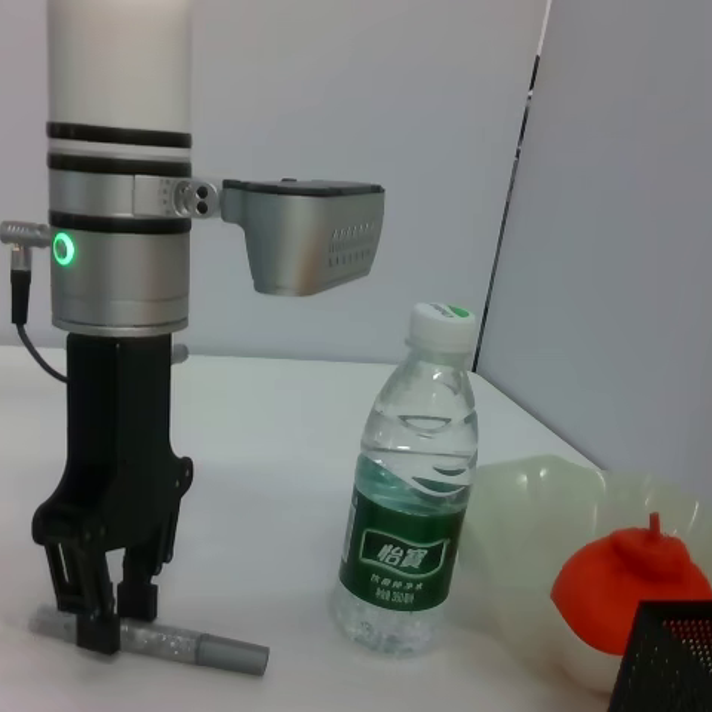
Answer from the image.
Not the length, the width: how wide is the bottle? About 2.3 inches, judging by the image.
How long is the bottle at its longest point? My estimate is 7.1 inches.
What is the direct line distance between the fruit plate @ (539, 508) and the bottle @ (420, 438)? Straight line: 7.3 inches.
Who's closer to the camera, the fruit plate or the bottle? Should be the bottle.
